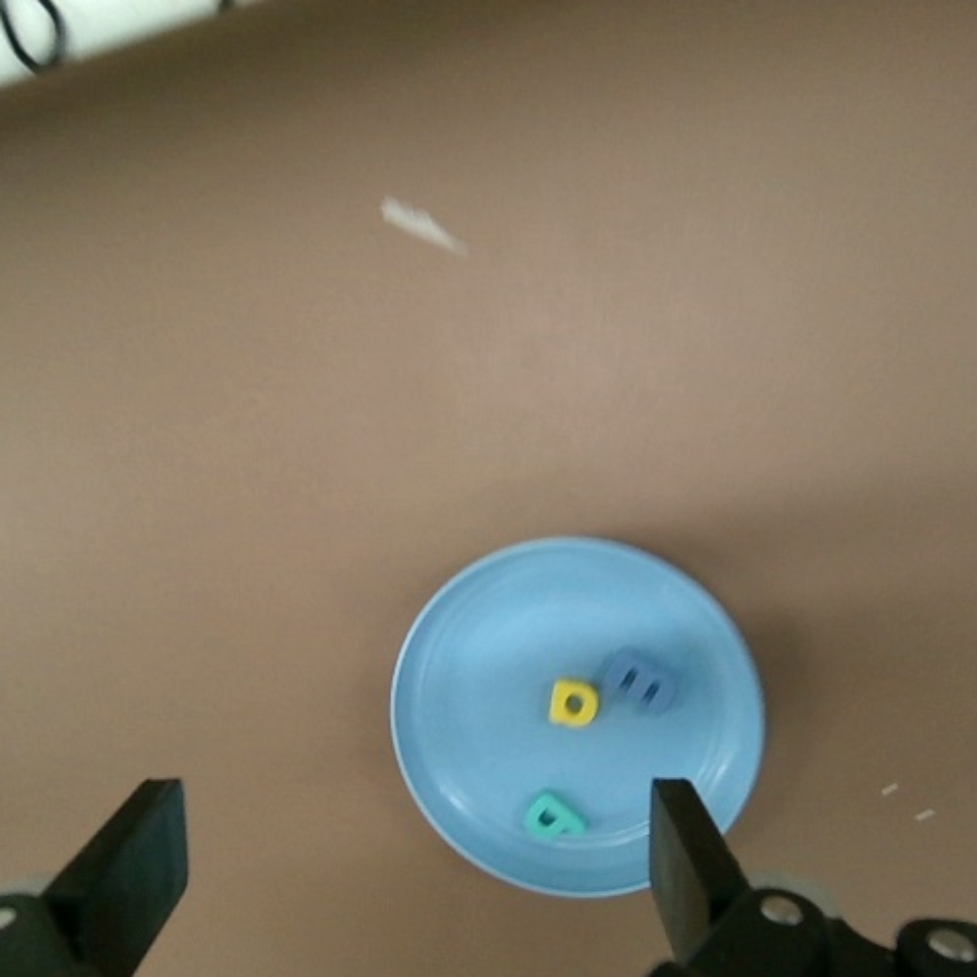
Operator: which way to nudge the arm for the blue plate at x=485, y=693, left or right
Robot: Right
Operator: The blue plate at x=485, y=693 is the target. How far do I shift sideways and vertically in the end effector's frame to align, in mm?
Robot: 18 mm right, 73 mm down
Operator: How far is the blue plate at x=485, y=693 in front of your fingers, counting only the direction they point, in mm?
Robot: 279 mm
